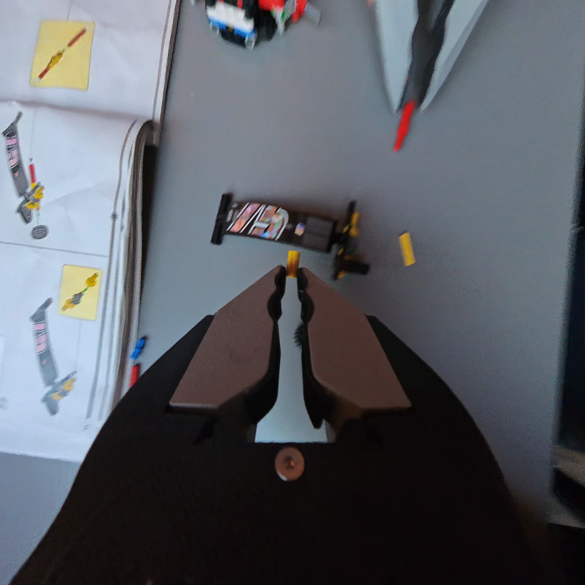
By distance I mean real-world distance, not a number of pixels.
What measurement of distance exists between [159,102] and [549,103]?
306mm

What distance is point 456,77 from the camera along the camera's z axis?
193mm

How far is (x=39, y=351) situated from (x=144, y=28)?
27.5 centimetres

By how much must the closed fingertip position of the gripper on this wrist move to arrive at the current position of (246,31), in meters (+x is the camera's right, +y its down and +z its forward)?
(-0.035, -0.187, 0.037)

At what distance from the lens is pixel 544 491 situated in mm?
171

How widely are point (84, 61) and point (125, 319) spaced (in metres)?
0.22

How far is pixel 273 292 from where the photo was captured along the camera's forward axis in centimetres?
10.8

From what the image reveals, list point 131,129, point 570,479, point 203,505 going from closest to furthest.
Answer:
point 203,505, point 131,129, point 570,479

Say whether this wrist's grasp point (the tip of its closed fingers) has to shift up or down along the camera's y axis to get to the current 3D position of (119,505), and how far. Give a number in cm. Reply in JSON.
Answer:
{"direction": "down", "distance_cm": 5.3}

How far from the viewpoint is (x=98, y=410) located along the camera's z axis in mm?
181

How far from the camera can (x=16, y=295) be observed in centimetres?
19.0

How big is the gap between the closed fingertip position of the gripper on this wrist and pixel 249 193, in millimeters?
85

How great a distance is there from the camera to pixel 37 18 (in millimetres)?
210

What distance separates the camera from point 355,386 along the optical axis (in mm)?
69

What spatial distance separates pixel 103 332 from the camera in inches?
7.16

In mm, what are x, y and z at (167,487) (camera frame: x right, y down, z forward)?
(-24, 37, 47)

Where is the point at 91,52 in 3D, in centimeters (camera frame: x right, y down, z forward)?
(-16.8, -20.1, 20.6)

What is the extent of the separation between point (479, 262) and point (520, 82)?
0.14 m

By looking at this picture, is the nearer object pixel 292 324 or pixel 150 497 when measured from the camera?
pixel 150 497

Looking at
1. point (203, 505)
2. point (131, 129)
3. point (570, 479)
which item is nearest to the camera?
point (203, 505)

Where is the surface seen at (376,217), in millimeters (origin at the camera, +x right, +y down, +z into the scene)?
(65, -58, 190)

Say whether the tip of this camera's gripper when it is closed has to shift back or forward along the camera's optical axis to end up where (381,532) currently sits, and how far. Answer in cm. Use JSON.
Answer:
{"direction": "back", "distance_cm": 11.1}

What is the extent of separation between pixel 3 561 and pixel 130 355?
17.9 cm

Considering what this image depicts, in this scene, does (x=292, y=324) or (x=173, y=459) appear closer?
(x=173, y=459)

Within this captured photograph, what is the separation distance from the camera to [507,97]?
0.19 m

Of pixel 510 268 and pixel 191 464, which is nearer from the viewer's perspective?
pixel 191 464

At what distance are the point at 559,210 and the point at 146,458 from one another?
0.28 m
